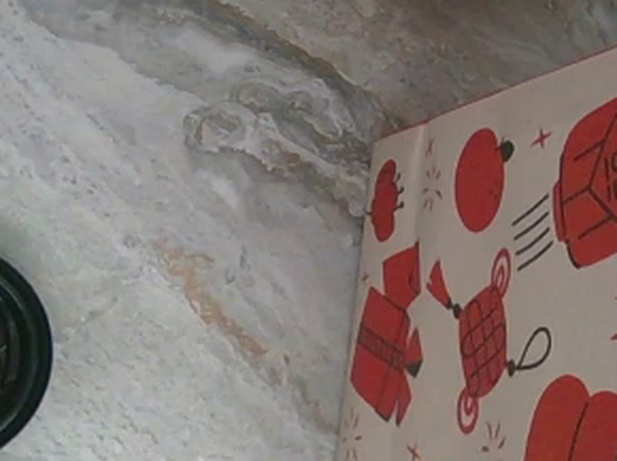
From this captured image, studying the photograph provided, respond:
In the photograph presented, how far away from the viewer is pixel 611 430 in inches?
8.30

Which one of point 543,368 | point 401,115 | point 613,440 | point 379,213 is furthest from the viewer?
point 401,115

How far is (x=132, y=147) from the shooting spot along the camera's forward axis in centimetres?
36.9

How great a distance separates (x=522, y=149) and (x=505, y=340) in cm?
6.2

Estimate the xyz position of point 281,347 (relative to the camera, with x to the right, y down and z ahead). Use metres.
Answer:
(-0.013, 0.054, 0.389)

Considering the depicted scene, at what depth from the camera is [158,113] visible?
0.373 meters

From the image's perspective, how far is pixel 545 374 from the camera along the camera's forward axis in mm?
242

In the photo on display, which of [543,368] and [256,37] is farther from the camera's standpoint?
[256,37]

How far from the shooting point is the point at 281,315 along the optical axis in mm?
389

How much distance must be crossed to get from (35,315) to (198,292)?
7.8 cm

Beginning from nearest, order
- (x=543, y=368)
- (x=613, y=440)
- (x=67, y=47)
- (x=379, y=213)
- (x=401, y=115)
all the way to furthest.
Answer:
1. (x=613, y=440)
2. (x=543, y=368)
3. (x=67, y=47)
4. (x=379, y=213)
5. (x=401, y=115)

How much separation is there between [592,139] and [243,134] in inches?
7.30

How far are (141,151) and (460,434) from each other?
18.4cm

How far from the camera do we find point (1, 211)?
34.9 cm

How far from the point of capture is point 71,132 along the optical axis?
360 mm

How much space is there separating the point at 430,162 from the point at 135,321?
0.477 ft

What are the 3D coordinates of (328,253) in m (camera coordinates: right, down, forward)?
(0.009, 0.011, 0.398)

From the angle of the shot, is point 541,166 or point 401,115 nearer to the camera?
point 541,166

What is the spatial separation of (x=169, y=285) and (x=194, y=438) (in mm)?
70

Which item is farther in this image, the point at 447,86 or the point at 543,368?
the point at 447,86

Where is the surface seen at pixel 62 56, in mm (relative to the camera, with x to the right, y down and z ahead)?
(-107, -76, 360)

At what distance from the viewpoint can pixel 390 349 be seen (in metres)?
0.351

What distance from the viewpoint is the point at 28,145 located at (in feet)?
1.160
